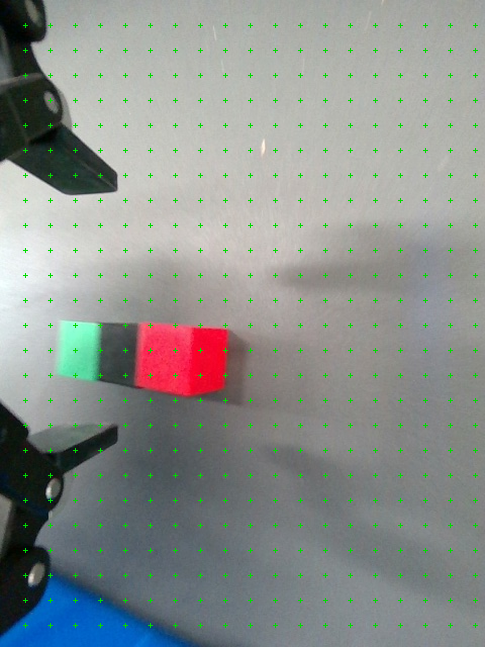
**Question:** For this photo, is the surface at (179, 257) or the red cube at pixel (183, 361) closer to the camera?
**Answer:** the red cube at pixel (183, 361)

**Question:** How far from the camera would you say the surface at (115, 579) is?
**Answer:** 27.0 cm

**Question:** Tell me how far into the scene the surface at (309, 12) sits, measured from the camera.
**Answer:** 19.7 cm

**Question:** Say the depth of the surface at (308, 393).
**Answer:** 20.0 cm

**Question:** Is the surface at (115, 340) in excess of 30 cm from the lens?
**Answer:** nope

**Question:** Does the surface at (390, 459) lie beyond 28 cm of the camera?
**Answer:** nope

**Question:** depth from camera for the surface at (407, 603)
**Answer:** 17.7 cm

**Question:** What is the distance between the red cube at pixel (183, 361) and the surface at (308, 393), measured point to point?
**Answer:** 6.5 cm

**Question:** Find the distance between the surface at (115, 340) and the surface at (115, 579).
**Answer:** 17.6 cm

